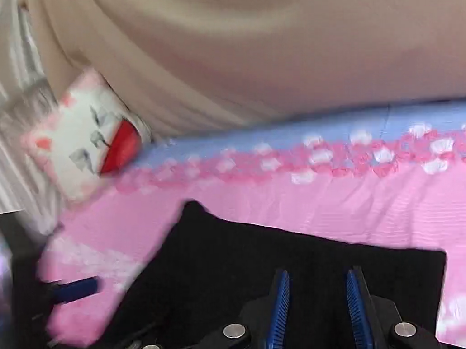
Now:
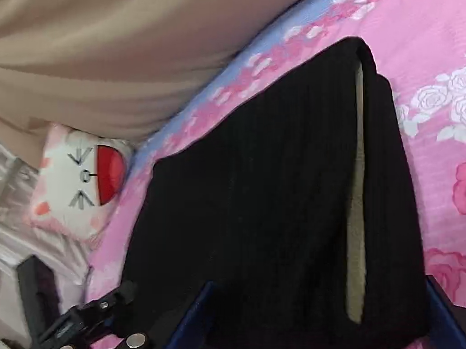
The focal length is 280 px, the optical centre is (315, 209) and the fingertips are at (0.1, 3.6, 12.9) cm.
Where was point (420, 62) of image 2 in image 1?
out of view
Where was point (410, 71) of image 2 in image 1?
[458, 271]
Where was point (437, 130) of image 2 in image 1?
[458, 337]
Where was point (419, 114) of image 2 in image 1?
[451, 318]
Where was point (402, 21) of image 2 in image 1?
out of view
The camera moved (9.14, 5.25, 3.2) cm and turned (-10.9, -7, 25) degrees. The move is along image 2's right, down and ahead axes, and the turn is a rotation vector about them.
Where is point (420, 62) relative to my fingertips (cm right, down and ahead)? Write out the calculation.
Same point in image 1: out of view, so can't triangulate
Estimated depth ≈ 17.9 cm
Right of the camera ≈ 7.9 cm
Down from the camera ≈ -11.0 cm
From the fingertips = (right, down, depth) − fingertips = (7.9, -11.0, 17.9) − (0.1, 3.6, 12.9) = (7.8, -14.6, 5.0) cm
Would closing now pinch that exact spot? no
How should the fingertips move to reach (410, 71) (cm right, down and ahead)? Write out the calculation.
Same point in image 1: (458, 271)
Lens distortion: too large to triangulate
Estimated depth ≈ 18.2 cm
Right of the camera ≈ 7.1 cm
Down from the camera ≈ -10.3 cm
From the fingertips = (right, down, depth) − fingertips = (7.1, -10.3, 18.2) − (0.1, 3.6, 12.9) = (7.0, -13.9, 5.3) cm
Would closing now pinch that exact spot? no
